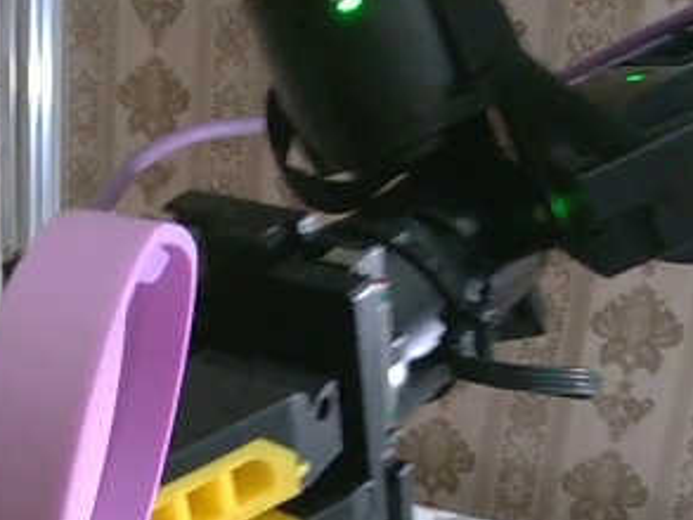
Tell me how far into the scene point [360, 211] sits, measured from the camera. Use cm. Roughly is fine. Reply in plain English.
In this image, the depth of point [360, 211] is roughly 28 cm.
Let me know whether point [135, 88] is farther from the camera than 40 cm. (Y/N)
Y
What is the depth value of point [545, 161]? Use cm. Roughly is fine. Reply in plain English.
From the lens, point [545, 161] is about 28 cm away.
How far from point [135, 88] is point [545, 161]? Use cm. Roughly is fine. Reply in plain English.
Measured in 3D, the distance from point [545, 161] to point [135, 88] is 60 cm.
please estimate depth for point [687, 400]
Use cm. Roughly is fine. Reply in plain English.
The image puts point [687, 400] at a depth of 71 cm.
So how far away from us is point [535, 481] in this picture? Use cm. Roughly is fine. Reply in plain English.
The camera's distance to point [535, 481] comes out to 75 cm.
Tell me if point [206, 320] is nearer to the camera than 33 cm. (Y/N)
Y
